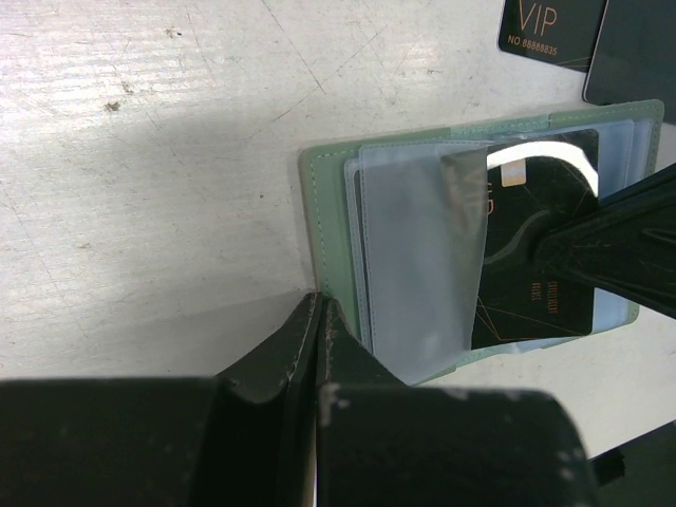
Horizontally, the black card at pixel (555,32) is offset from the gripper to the right.
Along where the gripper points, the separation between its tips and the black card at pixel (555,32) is nine centimetres.
